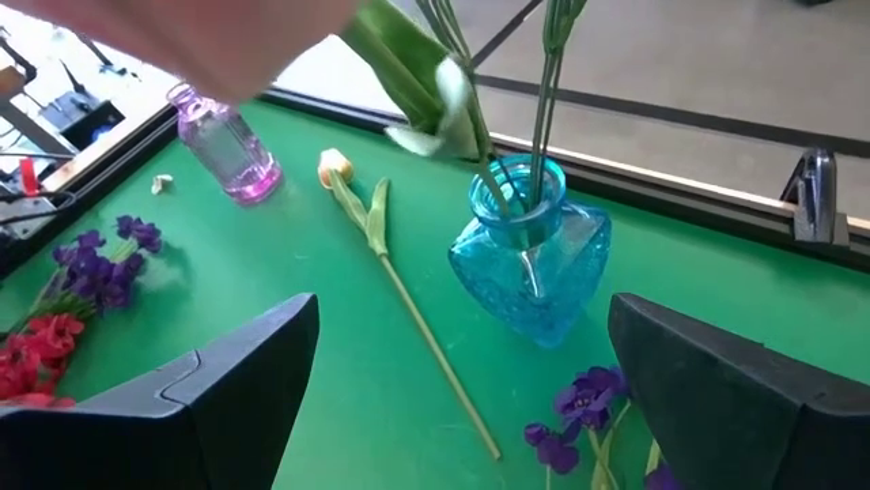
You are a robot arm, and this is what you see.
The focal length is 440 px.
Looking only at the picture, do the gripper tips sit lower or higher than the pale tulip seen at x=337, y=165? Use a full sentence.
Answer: In the picture, the gripper tips appear lower than the pale tulip seen at x=337, y=165.
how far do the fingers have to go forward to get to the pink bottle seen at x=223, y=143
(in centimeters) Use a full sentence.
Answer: Along where the gripper points, the separation between its tips and the pink bottle seen at x=223, y=143 is 33.9 centimeters.
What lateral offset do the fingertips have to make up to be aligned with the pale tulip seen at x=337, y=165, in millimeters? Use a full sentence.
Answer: The horizontal offset in the image from the tool tip to the pale tulip seen at x=337, y=165 is 104 millimeters left.
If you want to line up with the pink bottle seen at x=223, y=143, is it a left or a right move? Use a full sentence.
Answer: The side of the gripper that the pink bottle seen at x=223, y=143 is on is the left.
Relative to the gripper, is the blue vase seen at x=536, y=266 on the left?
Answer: No.
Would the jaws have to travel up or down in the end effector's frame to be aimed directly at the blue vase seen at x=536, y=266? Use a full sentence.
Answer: For pointing at the blue vase seen at x=536, y=266, the required vertical shift in the end effector's frame is down.
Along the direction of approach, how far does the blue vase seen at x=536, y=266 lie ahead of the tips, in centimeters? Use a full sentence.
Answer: In the gripper's forward direction, the gap from the tips to the blue vase seen at x=536, y=266 measures 10.1 centimeters.
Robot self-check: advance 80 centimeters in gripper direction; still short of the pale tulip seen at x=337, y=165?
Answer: No.
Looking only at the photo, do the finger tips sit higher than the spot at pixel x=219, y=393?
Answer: Yes.
